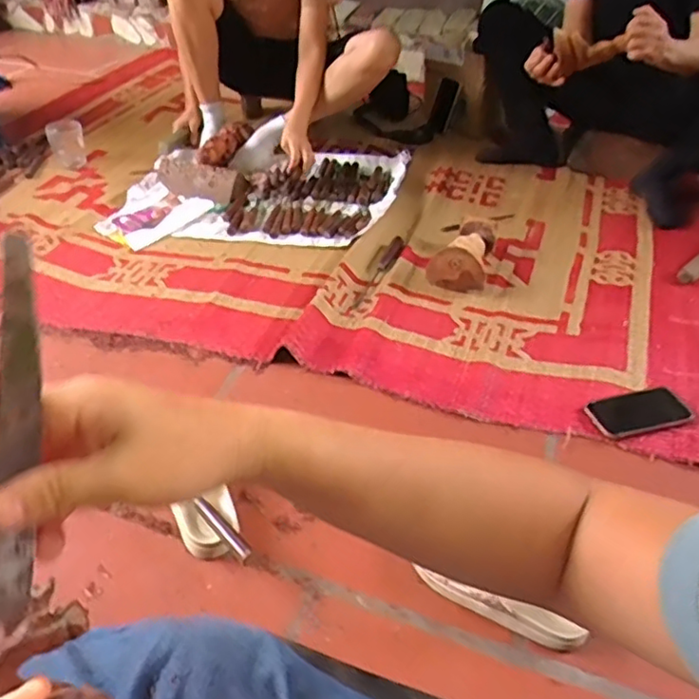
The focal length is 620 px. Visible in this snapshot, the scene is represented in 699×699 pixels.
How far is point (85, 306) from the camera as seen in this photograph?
116.1 centimetres

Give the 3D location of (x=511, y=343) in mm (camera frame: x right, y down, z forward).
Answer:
(284, -11, 1103)

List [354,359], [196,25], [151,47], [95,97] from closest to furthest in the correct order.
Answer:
[354,359], [196,25], [95,97], [151,47]

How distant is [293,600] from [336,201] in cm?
95.4

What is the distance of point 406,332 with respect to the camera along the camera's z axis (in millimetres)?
1133

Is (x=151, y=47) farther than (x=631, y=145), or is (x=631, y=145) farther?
(x=151, y=47)

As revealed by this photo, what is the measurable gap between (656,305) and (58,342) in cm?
107.0

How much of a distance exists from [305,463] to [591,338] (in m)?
0.913

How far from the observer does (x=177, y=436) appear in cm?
28.2

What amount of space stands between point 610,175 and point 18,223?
1.389m

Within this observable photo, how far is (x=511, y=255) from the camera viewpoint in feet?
4.310

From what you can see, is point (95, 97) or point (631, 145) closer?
point (631, 145)

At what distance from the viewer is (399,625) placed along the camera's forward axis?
73.5cm

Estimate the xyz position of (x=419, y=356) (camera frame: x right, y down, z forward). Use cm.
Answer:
(12.1, 1.2, 108.6)

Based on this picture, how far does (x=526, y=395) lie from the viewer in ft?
3.320

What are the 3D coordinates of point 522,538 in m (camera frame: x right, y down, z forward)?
(0.095, 0.103, 0.347)

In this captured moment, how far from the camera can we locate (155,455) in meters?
0.278

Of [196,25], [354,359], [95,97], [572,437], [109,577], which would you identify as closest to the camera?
[109,577]

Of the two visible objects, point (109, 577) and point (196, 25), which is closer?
point (109, 577)

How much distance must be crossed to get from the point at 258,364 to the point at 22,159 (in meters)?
1.018

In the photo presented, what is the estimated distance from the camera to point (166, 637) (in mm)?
452

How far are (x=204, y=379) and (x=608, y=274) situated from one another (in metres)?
0.812

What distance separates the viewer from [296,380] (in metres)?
1.018
